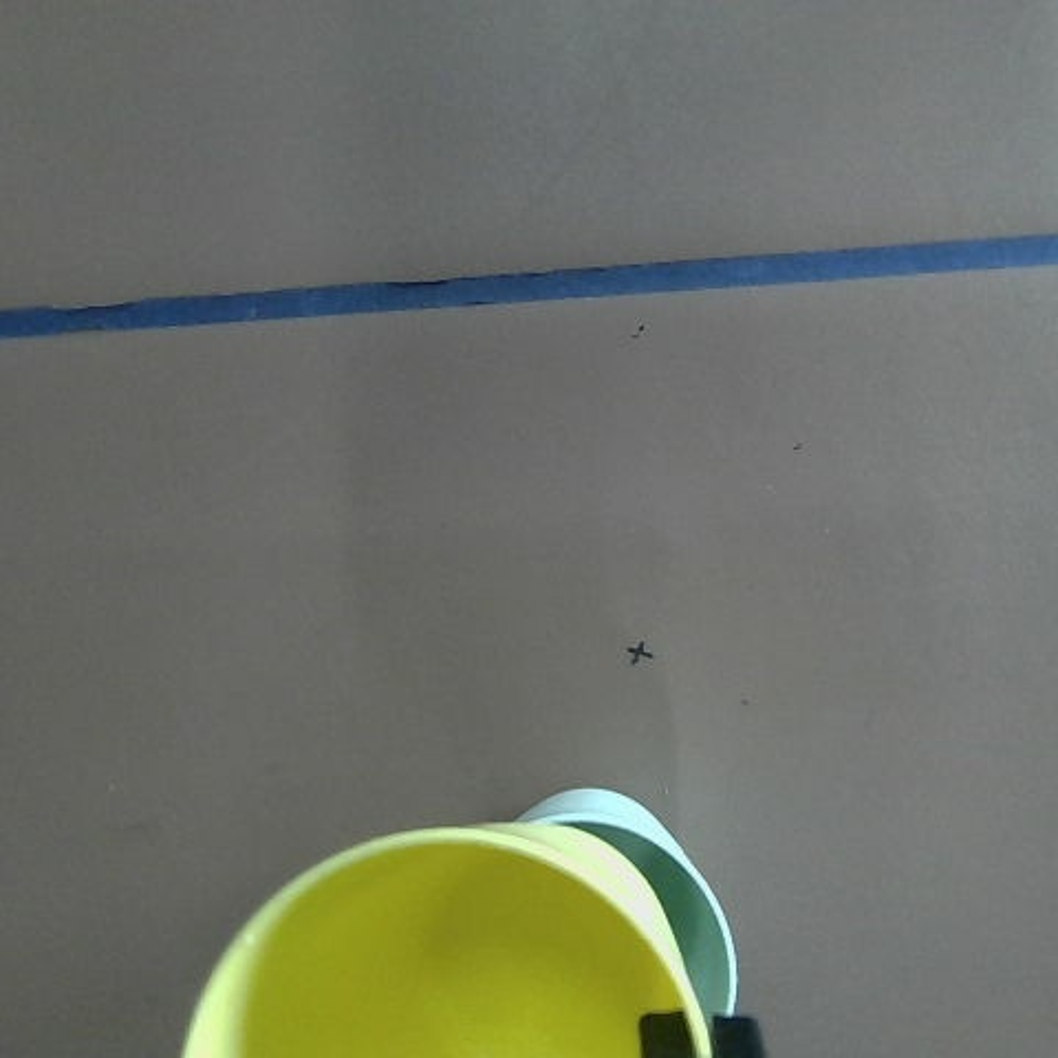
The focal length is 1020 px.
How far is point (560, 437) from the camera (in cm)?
33.6
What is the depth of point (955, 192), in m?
0.337
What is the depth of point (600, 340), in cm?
33.7
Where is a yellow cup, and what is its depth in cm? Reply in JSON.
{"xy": [503, 937], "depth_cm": 19.9}
